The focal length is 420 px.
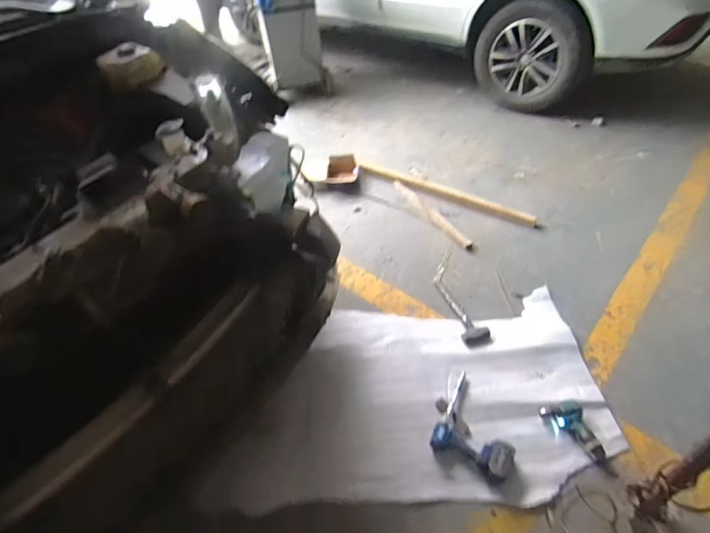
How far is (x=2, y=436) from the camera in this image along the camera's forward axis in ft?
2.67

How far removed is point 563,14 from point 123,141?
2.35 m

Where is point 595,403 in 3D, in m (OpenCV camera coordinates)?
(0.853, 0.485, 1.494)

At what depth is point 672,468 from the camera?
1.09 meters

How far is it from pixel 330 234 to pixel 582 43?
202.7cm

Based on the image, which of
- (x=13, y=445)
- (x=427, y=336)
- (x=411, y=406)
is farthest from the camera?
(x=427, y=336)

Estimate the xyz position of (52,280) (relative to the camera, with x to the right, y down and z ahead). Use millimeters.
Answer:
(-582, 26, 809)

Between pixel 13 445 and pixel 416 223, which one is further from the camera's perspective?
pixel 416 223

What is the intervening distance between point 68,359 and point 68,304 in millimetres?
127

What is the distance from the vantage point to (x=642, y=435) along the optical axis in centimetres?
143.7

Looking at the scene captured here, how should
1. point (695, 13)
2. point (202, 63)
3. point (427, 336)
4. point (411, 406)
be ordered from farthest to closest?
1. point (695, 13)
2. point (427, 336)
3. point (411, 406)
4. point (202, 63)

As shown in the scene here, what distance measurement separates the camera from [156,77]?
1.34 m

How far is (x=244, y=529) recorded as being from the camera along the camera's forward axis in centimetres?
123.6

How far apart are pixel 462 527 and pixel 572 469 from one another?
410 mm

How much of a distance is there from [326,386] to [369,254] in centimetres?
71.3

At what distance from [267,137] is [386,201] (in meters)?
1.03

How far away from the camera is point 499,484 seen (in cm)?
129.9

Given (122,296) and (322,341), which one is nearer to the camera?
(122,296)

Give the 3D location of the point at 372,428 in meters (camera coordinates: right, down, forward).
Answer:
(0.062, 0.584, 1.519)

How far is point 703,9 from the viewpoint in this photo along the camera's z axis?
6.705 ft

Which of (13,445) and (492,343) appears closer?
(13,445)

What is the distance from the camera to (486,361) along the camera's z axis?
162.9 centimetres

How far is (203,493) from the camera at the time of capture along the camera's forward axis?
118.1 centimetres
